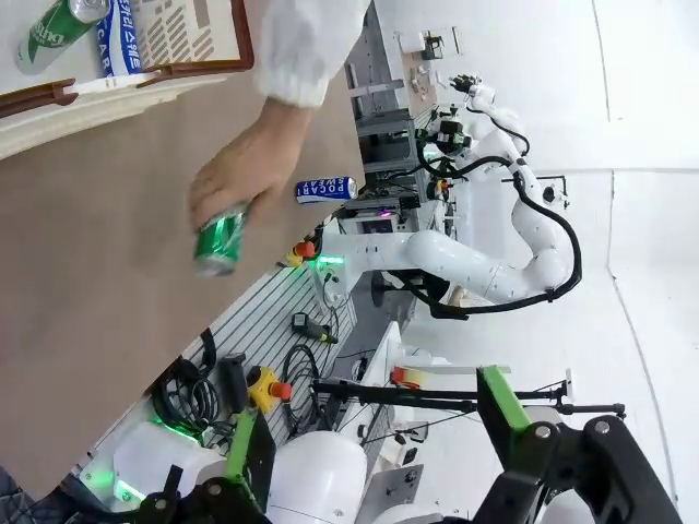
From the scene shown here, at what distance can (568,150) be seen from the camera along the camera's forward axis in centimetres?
305.3

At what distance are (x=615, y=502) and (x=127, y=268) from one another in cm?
50.7

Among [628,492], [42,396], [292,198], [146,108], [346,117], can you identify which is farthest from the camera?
[346,117]

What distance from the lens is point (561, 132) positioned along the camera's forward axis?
2.997 m

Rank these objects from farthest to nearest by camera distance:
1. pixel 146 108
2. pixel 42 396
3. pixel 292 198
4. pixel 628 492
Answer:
pixel 292 198 → pixel 146 108 → pixel 42 396 → pixel 628 492

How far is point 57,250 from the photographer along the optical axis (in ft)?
1.137

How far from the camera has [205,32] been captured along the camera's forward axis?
41.0cm

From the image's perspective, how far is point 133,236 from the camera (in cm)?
43.5

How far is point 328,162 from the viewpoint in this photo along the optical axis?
2.580ft

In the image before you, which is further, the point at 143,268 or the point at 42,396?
the point at 143,268

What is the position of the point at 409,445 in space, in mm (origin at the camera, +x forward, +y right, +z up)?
(1342, 189, -594)

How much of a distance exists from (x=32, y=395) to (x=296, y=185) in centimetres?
54.9

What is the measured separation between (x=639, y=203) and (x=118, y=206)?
12.886 feet

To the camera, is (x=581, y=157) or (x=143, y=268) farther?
(x=581, y=157)

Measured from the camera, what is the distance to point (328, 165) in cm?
78.7

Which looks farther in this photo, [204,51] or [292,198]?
[292,198]

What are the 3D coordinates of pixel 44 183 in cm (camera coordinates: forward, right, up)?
(31.9, -33.5, 10.6)

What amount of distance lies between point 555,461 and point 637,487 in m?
0.027

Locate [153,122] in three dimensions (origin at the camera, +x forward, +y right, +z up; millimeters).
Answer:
(424, -257, 202)

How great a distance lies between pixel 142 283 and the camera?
45.2 centimetres

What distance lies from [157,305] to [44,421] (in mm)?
217

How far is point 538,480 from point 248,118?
2.017 feet

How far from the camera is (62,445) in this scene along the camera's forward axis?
34.9 centimetres
